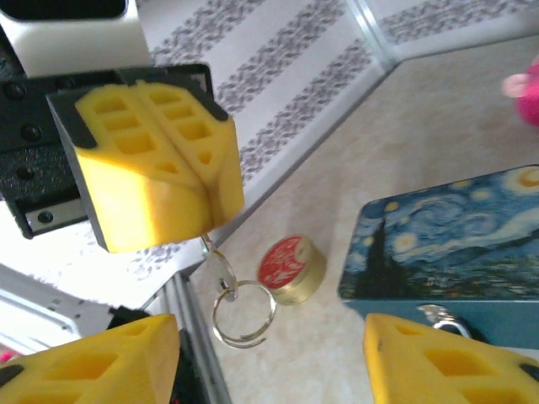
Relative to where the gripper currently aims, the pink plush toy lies 11.1 inches right and 1.2 inches up.
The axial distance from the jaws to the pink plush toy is 12.5 inches.
